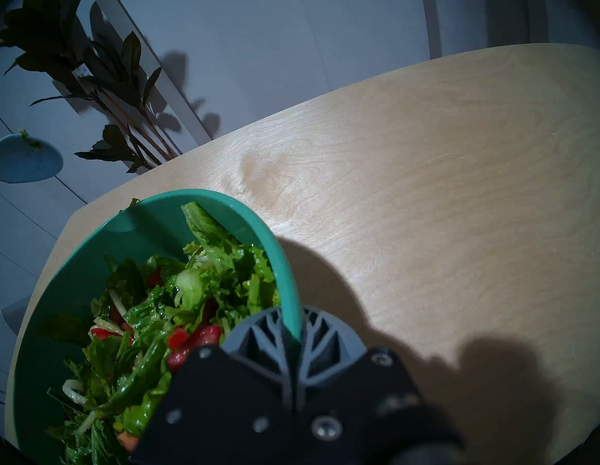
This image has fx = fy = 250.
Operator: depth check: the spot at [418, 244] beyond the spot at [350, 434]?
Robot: Yep
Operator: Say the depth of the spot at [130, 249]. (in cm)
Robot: 18.7 cm
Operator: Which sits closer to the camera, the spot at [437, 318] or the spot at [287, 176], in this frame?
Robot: The spot at [437, 318]
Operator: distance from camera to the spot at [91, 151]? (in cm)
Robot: 105.5 cm
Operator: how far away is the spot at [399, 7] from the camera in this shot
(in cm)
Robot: 96.5 cm
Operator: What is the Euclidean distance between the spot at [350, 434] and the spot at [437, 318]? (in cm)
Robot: 11.6 cm
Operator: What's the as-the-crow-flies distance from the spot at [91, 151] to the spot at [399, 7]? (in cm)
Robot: 160.4 cm
